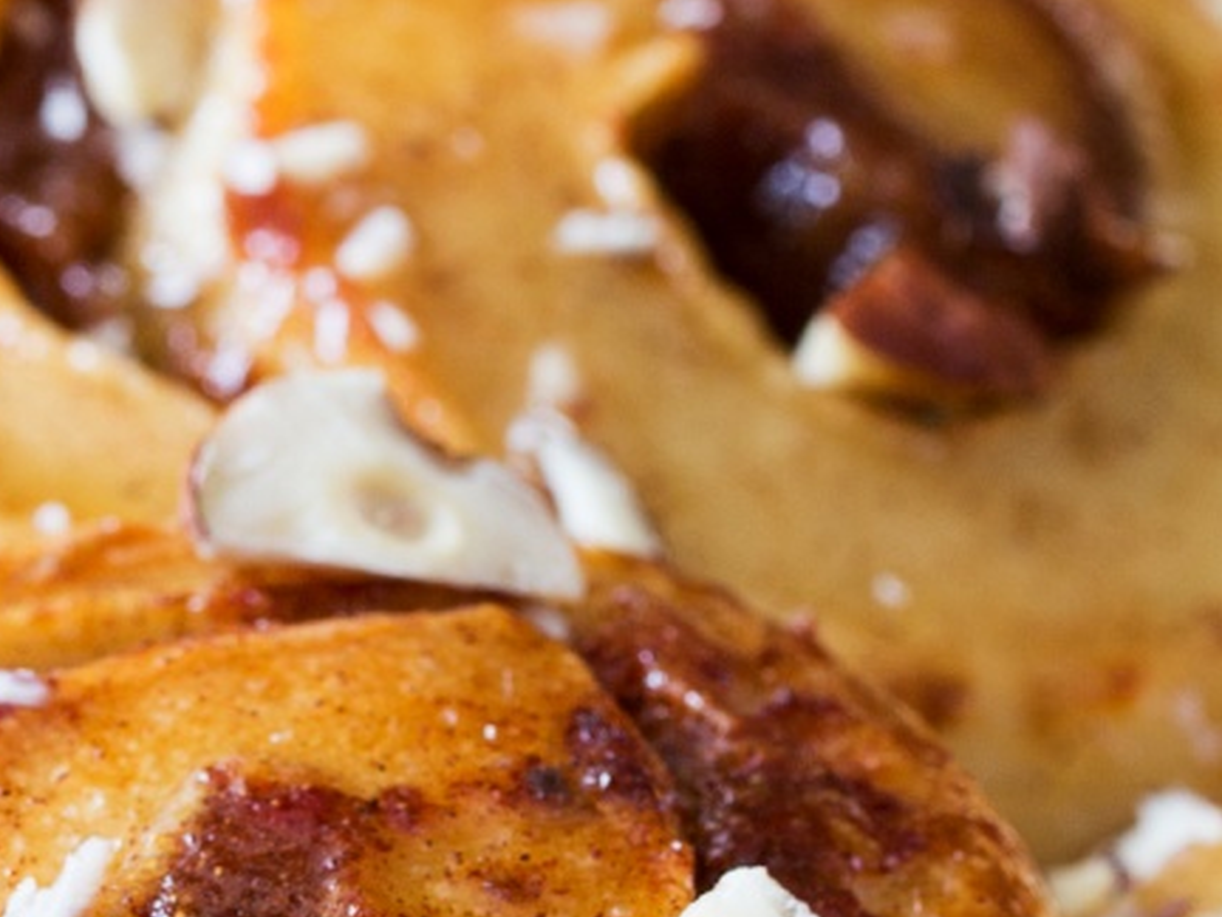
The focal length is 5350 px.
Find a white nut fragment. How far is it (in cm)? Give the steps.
Position in the image: (371, 493)
Endpoints: (202, 442), (578, 561)
Size in the image = √((578 − 202)² + (561 − 442)²) = 394 px
True size ≈ 1.5 cm
Depth = focal length × true size / size in the image = 5350 × 1.5 / 394 = 20.4 cm
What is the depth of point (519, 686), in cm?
18.9
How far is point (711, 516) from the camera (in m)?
0.211
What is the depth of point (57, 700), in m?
0.187
